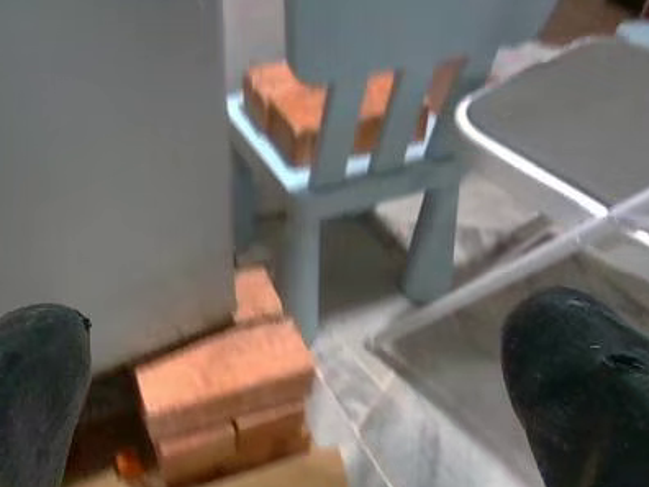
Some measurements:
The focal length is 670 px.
Q1. From the camera's point of view, is point <418, 284> more than 100 inches away?
A: Yes B: No
A1. B: No

Q2. Please tell me whether point <390, 323> or point <363, 120> is farther from the camera.
A: point <363, 120> B: point <390, 323>
A2. B: point <390, 323>

Q3. Estimate the camera's range to point <269, 425>.
A: 65.0 inches B: 32.5 inches
A3. B: 32.5 inches

Q4. So how far is point <548, 205> from point <363, 120>?
A: 37.0 inches B: 19.6 inches C: 10.4 inches
A4. C: 10.4 inches

Q5. is point <207, 386> closer than 20 inches to the camera
A: Yes B: No
A5. B: No

Q6. Could you estimate how far point <279, 409> is from the camera?
A: 18.6 inches B: 32.3 inches
A6. B: 32.3 inches

Q7. I want to know how far point <390, 323> is from point <279, 409>.
A: 12.8 inches B: 7.1 inches
A7. A: 12.8 inches

Q8. Distance of point <548, 205> from the lens?
A: 28.7 inches B: 62.2 inches
A8. A: 28.7 inches

